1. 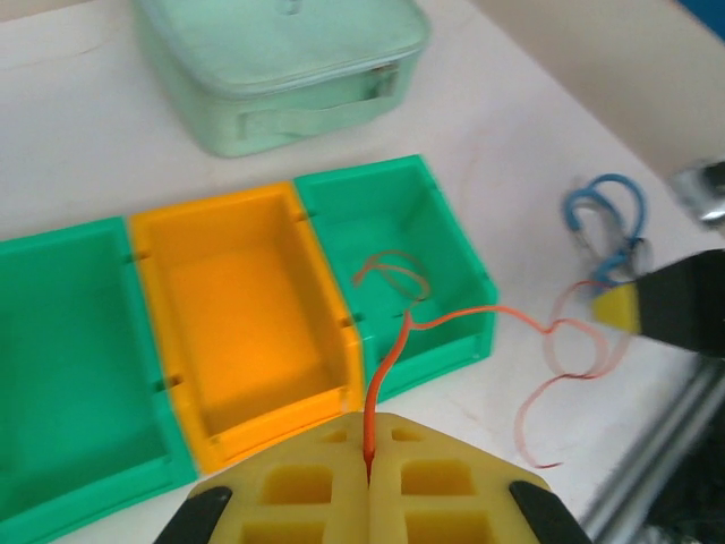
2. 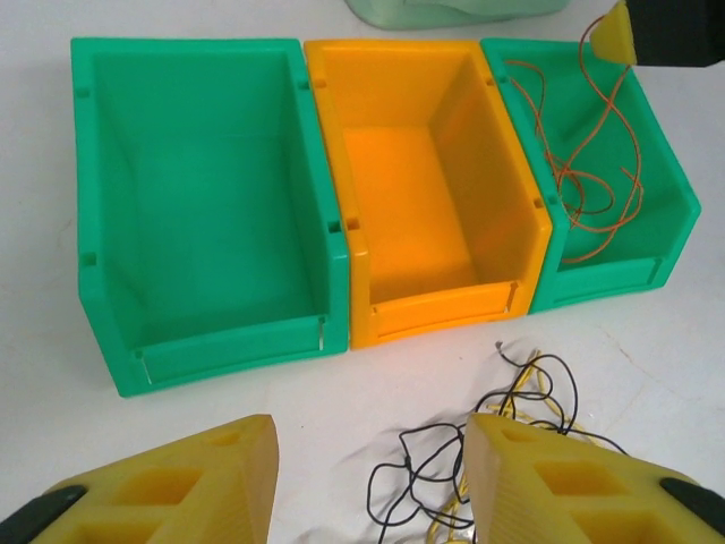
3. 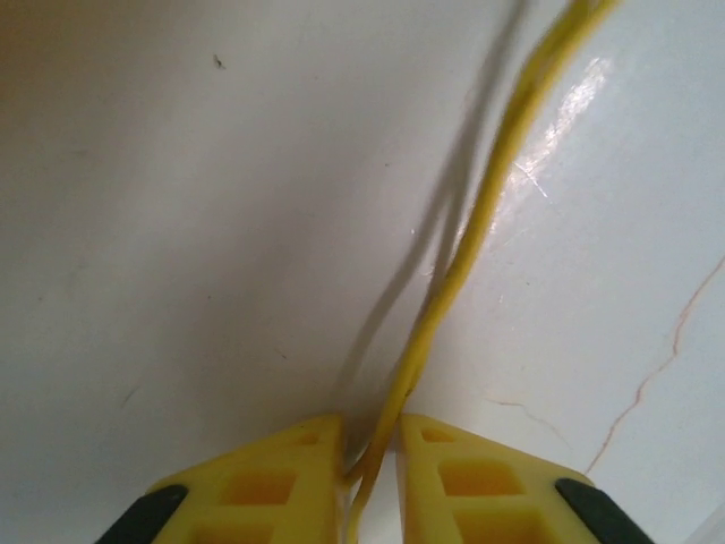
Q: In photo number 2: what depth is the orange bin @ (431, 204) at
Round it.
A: Depth: 33 cm.
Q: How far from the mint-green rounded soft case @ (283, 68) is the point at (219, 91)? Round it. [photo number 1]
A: Roughly 6 cm.
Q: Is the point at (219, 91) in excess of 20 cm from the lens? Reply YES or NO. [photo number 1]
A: YES
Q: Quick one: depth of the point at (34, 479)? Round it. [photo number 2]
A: Depth: 23 cm.
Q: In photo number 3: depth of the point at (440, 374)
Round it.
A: It's roughly 9 cm from the lens.
